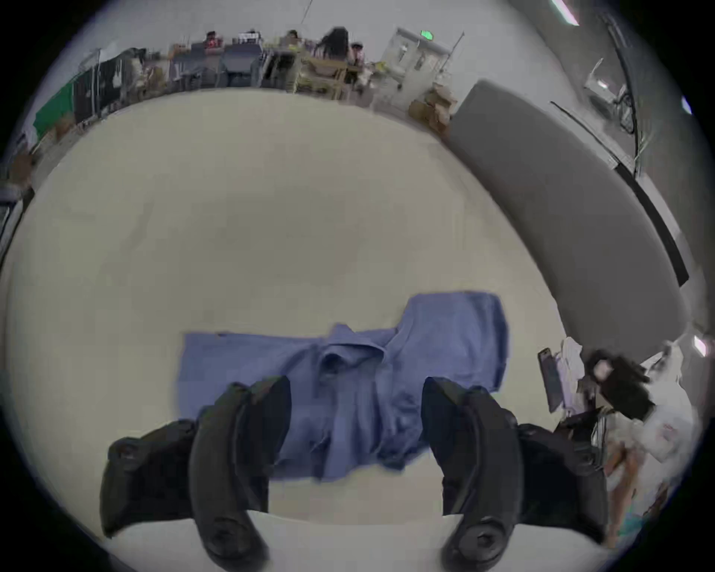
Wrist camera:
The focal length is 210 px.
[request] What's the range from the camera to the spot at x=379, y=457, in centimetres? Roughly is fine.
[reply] 18 centimetres.
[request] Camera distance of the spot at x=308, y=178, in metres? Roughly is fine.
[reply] 0.38 metres.
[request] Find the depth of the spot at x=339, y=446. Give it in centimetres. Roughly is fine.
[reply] 17 centimetres.
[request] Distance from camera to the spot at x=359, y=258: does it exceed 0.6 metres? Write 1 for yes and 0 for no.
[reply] 0
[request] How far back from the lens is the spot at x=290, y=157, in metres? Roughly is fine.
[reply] 0.40 metres.
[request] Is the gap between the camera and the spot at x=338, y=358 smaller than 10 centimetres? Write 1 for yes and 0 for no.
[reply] 0
